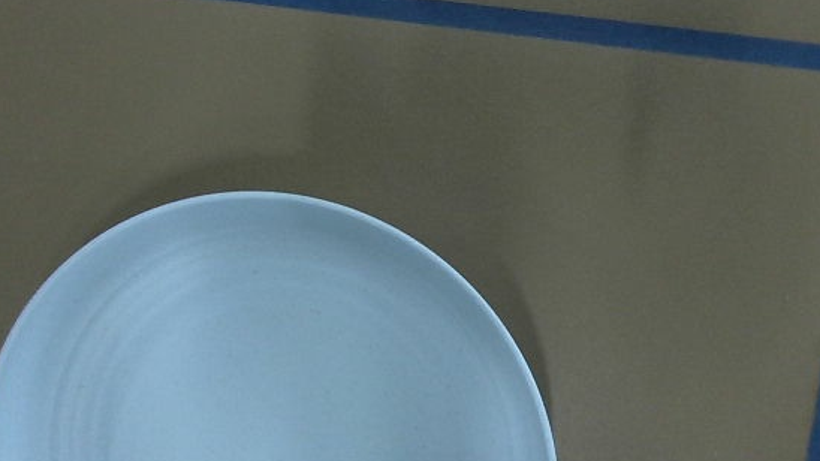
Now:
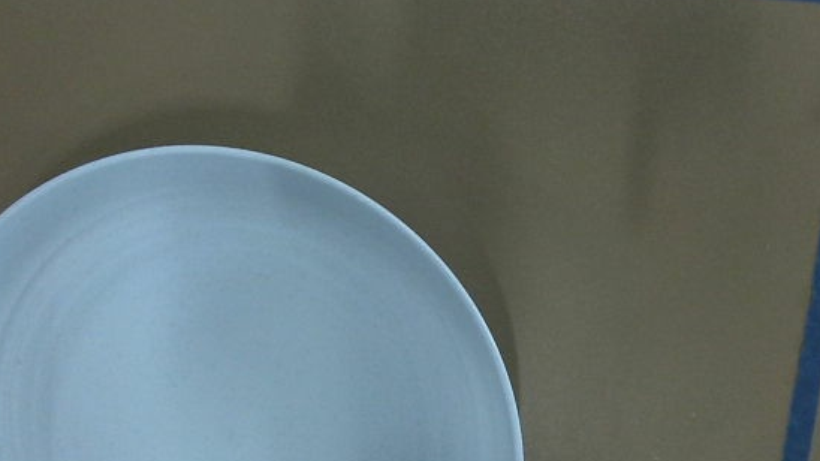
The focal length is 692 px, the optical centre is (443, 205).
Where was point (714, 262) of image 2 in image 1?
[737, 310]
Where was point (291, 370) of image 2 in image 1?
[337, 401]
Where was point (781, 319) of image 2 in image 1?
[800, 365]
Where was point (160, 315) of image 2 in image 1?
[216, 346]
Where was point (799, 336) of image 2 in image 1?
[816, 381]
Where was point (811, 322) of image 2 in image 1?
out of view
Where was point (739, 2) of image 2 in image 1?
[763, 70]
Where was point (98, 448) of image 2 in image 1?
out of view
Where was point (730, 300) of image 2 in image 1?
[752, 346]
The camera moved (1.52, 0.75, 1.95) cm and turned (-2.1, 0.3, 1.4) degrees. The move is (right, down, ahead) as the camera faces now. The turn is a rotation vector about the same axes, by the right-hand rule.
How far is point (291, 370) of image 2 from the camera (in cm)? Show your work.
Same point in image 1: (337, 401)
Lens distortion: small
Without the rotation = (337, 401) rotated by (2.1, -0.3, -1.4) degrees = (339, 377)
Shift in x = 339 - 291 = 48 px
Pixels from centre = 339 - 443 = -104 px
Depth = (focal length * move right - pixels from centre * move ahead) / shift = (692 * 1.52 - (-104) * 1.95) / 48 = (1051.84 - (-202.8)) / 48 = 1254.64 / 48 = 26.1 cm
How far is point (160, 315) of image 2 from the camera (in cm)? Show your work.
Same point in image 1: (216, 346)
Lens distortion: small
Without the rotation = (216, 346) rotated by (2.1, -0.3, -1.4) degrees = (217, 325)
Shift in x = 217 - 160 = 57 px
Pixels from centre = 217 - 443 = -226 px
Depth = (focal length * move right - pixels from centre * move ahead) / shift = (692 * 1.52 - (-226) * 1.95) / 57 = (1051.84 - (-440.7)) / 57 = 1492.54 / 57 = 26.2 cm
